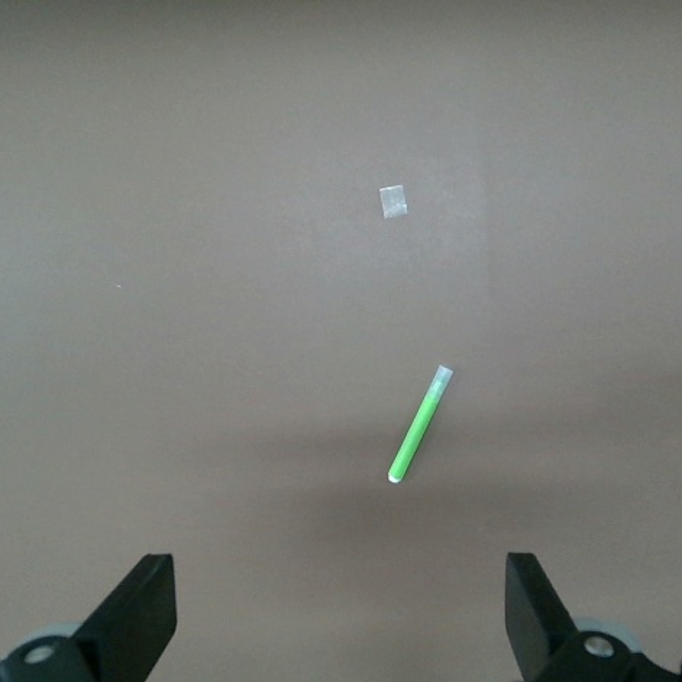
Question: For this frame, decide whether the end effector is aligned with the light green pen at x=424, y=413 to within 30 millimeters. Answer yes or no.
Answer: no

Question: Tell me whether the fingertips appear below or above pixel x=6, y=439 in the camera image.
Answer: below

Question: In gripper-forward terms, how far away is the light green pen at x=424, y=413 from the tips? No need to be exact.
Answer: roughly 16 inches

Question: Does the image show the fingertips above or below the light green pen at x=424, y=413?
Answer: below

